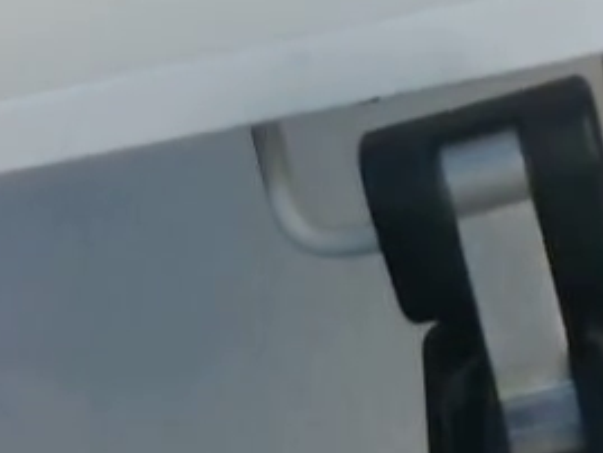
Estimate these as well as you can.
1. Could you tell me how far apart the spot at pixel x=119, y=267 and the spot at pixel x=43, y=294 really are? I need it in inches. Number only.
1.6
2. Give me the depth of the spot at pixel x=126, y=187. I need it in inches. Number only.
23.7
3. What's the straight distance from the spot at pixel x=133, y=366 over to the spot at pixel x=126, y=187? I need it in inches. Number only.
3.3
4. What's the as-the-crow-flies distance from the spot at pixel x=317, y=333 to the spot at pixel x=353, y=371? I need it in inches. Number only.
0.9
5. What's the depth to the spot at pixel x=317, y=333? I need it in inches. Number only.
23.5
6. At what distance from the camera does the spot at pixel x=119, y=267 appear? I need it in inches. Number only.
24.1
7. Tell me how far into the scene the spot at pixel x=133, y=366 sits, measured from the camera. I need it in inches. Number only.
24.5
